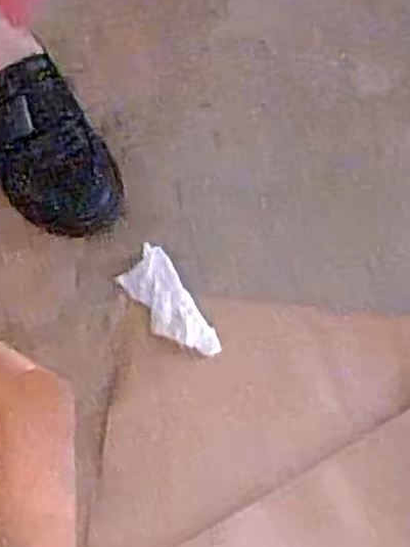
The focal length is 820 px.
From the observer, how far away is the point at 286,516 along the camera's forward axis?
56.0 cm

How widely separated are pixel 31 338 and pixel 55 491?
120mm

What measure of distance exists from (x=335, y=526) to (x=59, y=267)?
0.281m

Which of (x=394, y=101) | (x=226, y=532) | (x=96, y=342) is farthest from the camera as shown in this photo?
(x=394, y=101)

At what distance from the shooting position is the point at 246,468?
22.63 inches

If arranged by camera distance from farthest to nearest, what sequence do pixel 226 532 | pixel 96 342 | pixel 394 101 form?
1. pixel 394 101
2. pixel 96 342
3. pixel 226 532

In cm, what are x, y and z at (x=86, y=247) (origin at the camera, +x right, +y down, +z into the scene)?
(-9.6, -2.1, 65.2)

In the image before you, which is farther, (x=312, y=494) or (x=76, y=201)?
(x=76, y=201)

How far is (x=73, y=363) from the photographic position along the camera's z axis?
0.612 meters

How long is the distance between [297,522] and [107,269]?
9.32 inches

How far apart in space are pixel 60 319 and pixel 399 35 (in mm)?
432

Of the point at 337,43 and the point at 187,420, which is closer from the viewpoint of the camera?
the point at 187,420

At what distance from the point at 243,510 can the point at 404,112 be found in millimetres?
397

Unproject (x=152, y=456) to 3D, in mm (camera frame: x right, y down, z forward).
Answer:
(-38, 131, 584)

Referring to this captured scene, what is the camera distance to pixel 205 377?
1.998 feet

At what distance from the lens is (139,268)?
64.6 cm

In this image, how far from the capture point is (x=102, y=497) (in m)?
0.567

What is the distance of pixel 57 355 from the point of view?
24.18 inches

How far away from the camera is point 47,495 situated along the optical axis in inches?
22.32

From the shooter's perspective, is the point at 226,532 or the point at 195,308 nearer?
the point at 226,532

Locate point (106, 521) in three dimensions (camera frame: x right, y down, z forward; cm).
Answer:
(-6.8, 17.1, 55.7)

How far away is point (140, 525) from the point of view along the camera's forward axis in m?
0.558

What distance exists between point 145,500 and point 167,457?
0.111 ft
